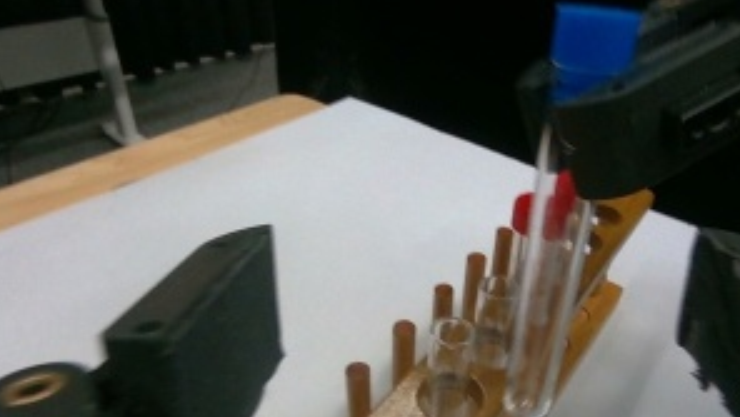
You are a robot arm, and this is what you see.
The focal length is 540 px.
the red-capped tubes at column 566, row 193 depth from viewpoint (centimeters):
11.8
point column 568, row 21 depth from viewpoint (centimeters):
10.7
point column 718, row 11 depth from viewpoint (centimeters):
13.2
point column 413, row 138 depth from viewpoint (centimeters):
54.9
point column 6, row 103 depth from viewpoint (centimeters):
195.7
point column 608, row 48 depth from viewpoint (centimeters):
10.4
